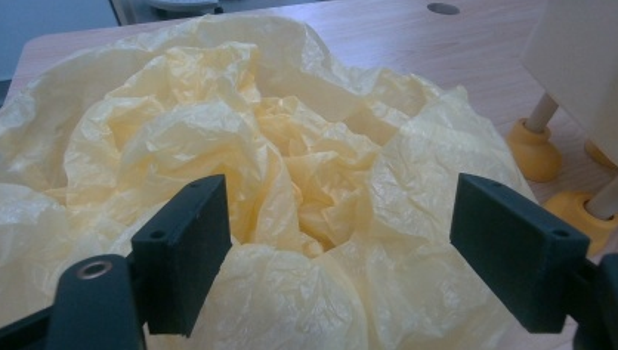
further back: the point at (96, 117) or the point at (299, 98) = The point at (299, 98)
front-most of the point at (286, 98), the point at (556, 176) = The point at (286, 98)
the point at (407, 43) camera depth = 398 mm
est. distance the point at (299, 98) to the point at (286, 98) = 10 mm
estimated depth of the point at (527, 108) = 309 mm
